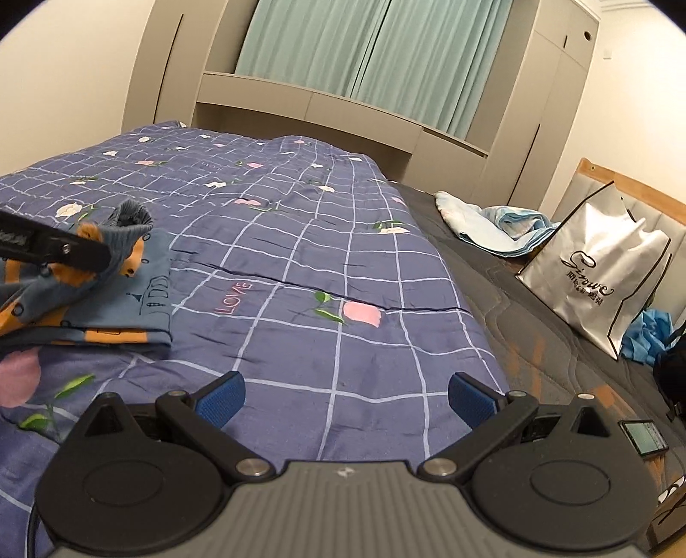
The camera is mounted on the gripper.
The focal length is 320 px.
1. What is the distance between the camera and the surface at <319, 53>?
1732 millimeters.
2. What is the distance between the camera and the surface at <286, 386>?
199 millimeters.
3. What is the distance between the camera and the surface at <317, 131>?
1738 millimeters.
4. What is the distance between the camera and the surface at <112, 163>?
517 millimeters.
